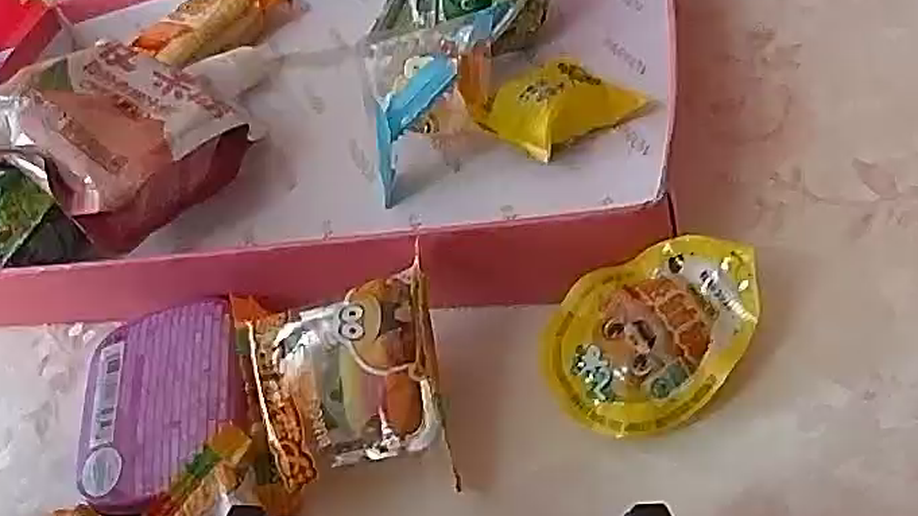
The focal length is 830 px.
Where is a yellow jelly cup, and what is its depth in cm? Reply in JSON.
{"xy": [649, 334], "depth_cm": 16.3}
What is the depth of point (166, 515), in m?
0.168
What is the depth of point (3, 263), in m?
0.231
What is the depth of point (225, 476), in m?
0.172
